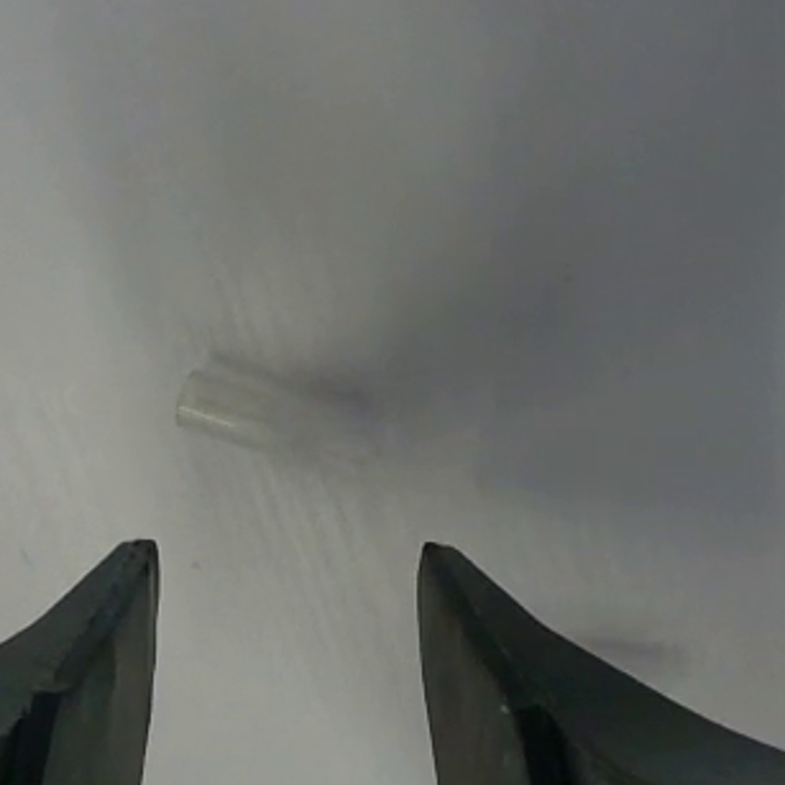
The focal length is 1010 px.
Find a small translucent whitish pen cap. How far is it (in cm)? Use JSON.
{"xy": [233, 402], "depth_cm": 17.3}
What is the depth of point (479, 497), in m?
0.165
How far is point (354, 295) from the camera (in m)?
0.160
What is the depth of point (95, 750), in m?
0.102
